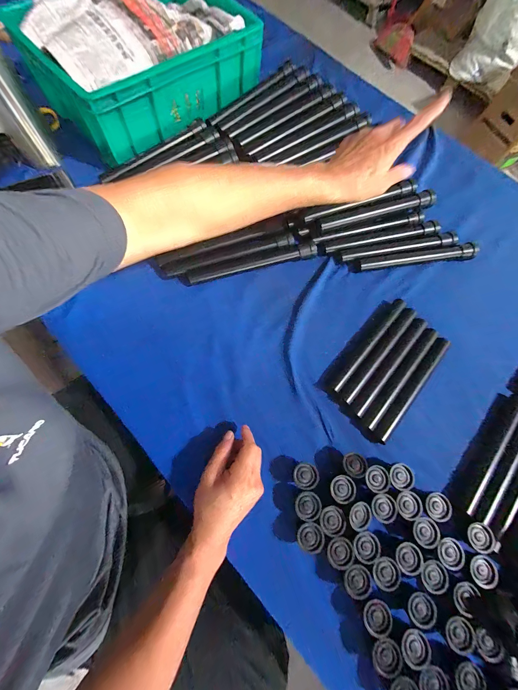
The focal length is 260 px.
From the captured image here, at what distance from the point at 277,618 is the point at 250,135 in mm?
820

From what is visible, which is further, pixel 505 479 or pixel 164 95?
pixel 164 95

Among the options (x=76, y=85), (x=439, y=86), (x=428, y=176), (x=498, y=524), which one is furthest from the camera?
(x=439, y=86)

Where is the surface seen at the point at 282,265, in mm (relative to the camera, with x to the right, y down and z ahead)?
(44, -152, 503)

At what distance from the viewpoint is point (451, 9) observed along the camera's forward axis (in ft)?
5.502

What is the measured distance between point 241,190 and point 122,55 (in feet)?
1.326

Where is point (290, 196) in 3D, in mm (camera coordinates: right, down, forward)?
(42, -195, 346)

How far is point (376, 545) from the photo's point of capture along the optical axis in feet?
1.126

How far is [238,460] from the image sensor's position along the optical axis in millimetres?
336

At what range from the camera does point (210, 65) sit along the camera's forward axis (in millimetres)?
505

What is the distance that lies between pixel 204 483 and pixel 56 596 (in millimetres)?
164

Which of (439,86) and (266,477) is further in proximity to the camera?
(439,86)

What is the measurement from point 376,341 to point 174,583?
43.0 centimetres

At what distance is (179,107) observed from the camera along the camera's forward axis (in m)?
0.525

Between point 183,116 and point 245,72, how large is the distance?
6.74 inches

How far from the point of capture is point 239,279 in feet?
1.609

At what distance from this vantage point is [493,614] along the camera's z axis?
0.311 m

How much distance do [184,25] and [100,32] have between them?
0.163 metres

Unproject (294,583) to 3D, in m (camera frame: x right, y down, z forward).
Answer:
(0.049, 0.330, 0.365)

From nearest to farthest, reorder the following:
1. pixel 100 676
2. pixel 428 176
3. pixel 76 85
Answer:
1. pixel 100 676
2. pixel 76 85
3. pixel 428 176

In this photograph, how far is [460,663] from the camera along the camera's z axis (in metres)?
0.305

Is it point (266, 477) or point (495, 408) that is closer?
point (266, 477)

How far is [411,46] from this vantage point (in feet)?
5.532
